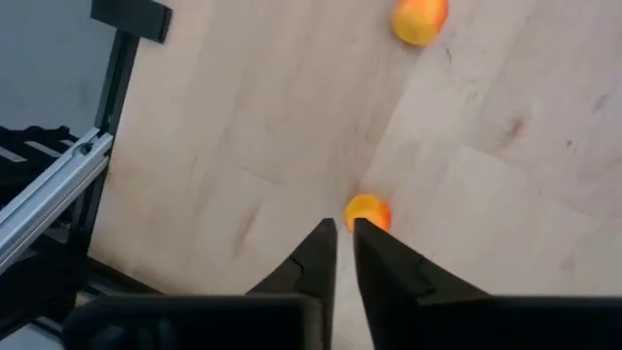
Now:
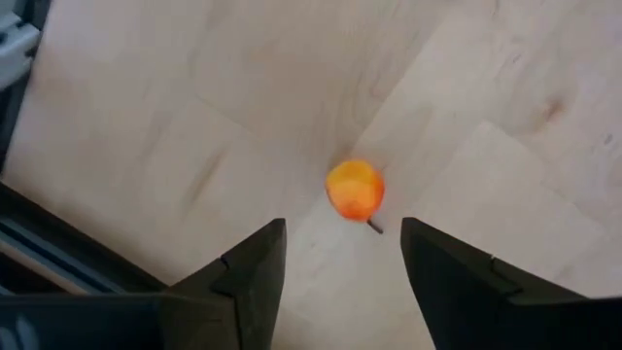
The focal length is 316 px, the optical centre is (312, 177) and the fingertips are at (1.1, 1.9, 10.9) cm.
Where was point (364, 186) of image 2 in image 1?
[374, 214]
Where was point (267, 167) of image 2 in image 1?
[295, 211]
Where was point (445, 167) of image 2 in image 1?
[439, 188]
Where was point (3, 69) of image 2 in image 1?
[89, 170]
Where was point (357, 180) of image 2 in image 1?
[367, 210]
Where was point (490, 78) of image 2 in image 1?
[458, 112]
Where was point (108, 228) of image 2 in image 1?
[173, 280]
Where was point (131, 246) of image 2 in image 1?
[193, 292]
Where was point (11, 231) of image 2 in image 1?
[97, 292]
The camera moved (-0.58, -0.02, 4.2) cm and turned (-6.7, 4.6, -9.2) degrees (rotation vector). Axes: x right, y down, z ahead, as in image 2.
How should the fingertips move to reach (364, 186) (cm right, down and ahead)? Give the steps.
In image 1: (374, 214)
Lens distortion: small
With the camera's turn undone = (374, 214) rotated by (6.7, -4.6, 9.2) degrees = (344, 184)
Disparity in x = 344 - 364 = -20 px
Pixels from centre = 344 - 312 = 32 px
Depth = (focal length * move right - pixels from centre * move ahead) / disparity = (316 * (-0.58) - 32 * 4.2) / (-20) = (-183.28 - 134.4) / (-20) = -317.68 / (-20) = 15.9 cm
Right of the camera = (x - centre x) * depth / focal length = (364 - 312) * 15.9 / 316 = 2.6 cm
Down from the camera = (y - centre y) * depth / focal length = (186 - 177) * 15.9 / 316 = 0.5 cm
Offset = (right, down, depth) - fingertips = (2.6, 0.5, 15.9) - (1.1, 1.9, 10.9) = (1.5, -1.4, 5.0) cm
Is that point where the fingertips would close? no
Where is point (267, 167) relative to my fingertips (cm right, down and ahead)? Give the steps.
In image 1: (295, 211)
Lens distortion: small
With the camera's turn undone = (295, 211) rotated by (6.7, -4.6, 9.2) degrees = (267, 169)
Disparity in y = 169 - 167 = 2 px, too small to triangulate
Estimated depth: about 18.4 cm
Right of the camera = (x - centre x) * depth / focal length = (267 - 312) * 18.4 / 316 = -2.6 cm
Down from the camera = (y - centre y) * depth / focal length = (167 - 177) * 18.4 / 316 = -0.6 cm
Offset = (right, down, depth) - fingertips = (-2.6, -0.6, 18.4) - (1.1, 1.9, 10.9) = (-3.7, -2.5, 7.5) cm
Is that point where the fingertips would close? no
